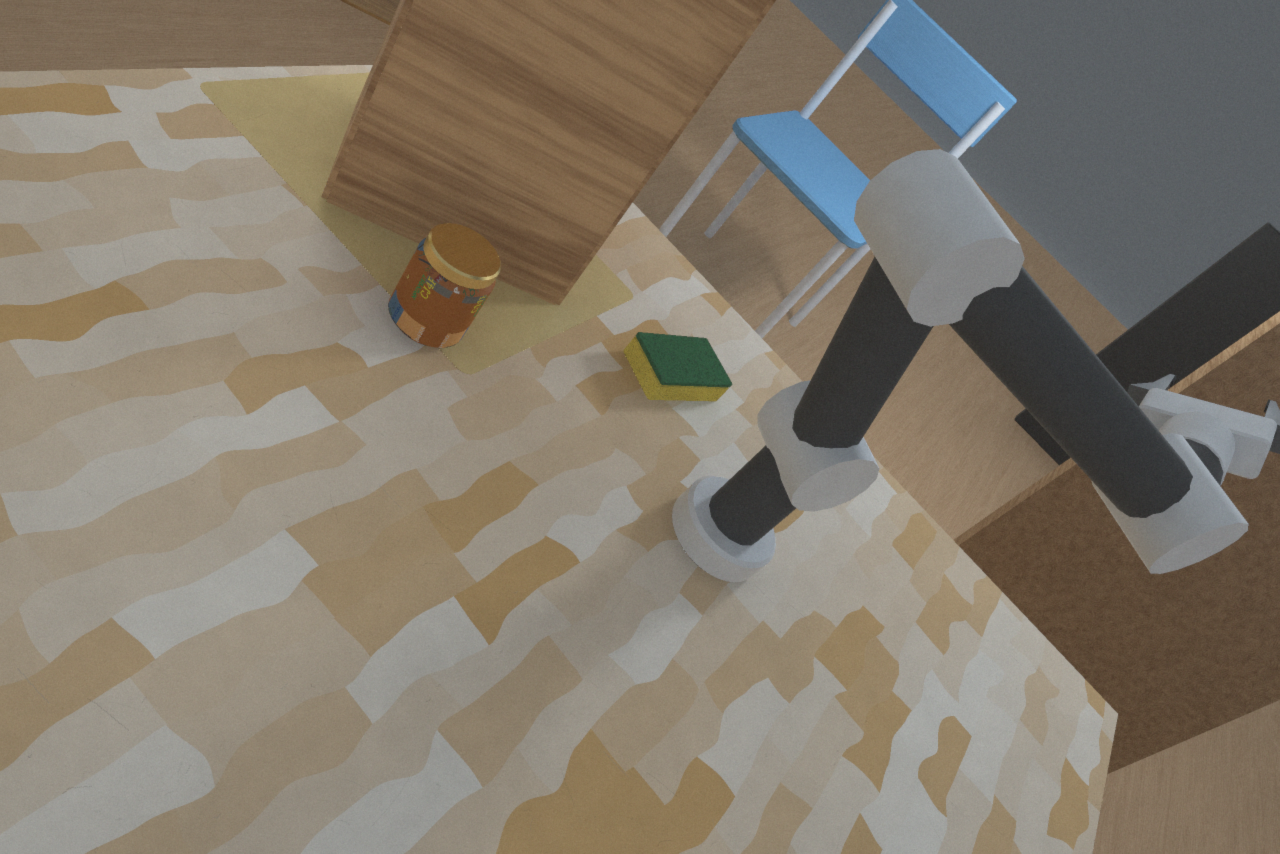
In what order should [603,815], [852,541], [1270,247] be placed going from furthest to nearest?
1. [1270,247]
2. [852,541]
3. [603,815]

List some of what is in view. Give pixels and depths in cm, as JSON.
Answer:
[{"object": "sponge", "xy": [677, 367], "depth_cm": 99.3}]

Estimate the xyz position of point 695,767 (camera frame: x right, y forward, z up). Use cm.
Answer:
(4.4, 71.9, -27.0)

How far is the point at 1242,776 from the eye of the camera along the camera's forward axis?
2.562 m

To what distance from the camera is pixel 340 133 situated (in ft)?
3.190

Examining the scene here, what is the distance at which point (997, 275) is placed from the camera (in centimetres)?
59.7

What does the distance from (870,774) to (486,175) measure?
2.184 ft

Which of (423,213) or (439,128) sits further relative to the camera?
(423,213)

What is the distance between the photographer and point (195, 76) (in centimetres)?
90.0

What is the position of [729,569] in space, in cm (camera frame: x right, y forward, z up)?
(8.4, 85.3, -13.4)

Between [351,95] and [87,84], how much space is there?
28.2 cm

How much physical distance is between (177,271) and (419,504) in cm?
27.5

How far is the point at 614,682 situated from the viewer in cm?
72.6

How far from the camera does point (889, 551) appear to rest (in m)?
1.062

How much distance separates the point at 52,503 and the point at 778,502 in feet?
1.820

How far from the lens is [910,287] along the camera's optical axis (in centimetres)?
58.5

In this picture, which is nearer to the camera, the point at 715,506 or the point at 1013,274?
the point at 1013,274

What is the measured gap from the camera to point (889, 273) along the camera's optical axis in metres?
0.611
